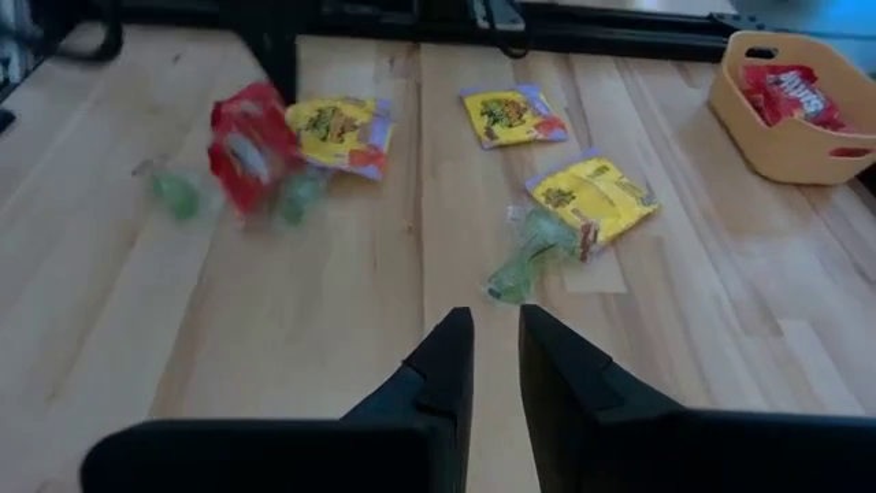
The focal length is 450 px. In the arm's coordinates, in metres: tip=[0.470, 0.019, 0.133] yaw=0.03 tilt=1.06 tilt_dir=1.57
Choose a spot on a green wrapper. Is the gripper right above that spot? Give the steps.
Green wrapper: pixel (518, 274)
Going straight down, the gripper lands at: (446, 470)
Offset right in the picture: about 0.045 m
Offset up in the picture: about 0.115 m
Picture right, in the arm's axes = (cos(yaw), sin(yaw)) = (cos(0.03), sin(0.03)) = (1.000, 0.030)
Picture up, in the arm's axes = (-sin(yaw), cos(yaw)) = (-0.030, 1.000)
Move = offset right * picture right + offset up * picture up = 0.045 * (1.000, 0.030) + 0.115 * (-0.030, 1.000) = (0.042, 0.116) m
Target = tip + move = (0.470, 0.019) + (0.042, 0.116) = (0.512, 0.135) m
Length of the move = sqrt(0.042^2 + 0.116^2) = 0.123 m
Lined up (within 0.02 m)? 0.123 >= 0.02, so no
